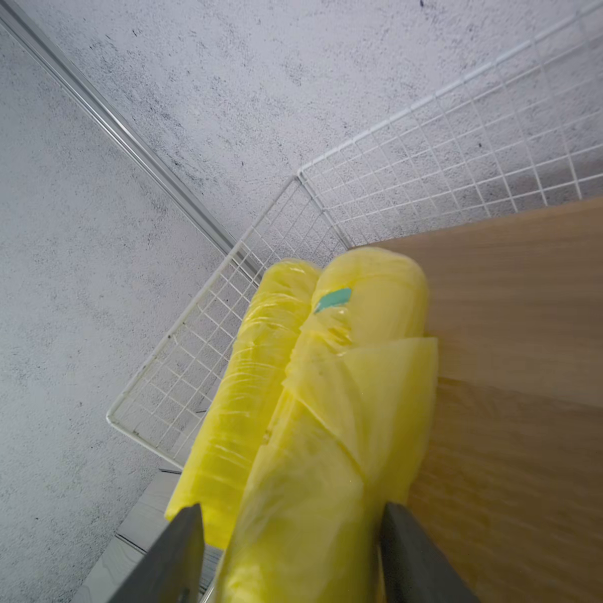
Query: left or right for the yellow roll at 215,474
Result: left
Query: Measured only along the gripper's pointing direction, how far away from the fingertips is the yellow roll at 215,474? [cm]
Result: 2.9
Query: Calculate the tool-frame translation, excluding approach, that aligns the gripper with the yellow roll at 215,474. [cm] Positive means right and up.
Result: (-3.1, -2.0)
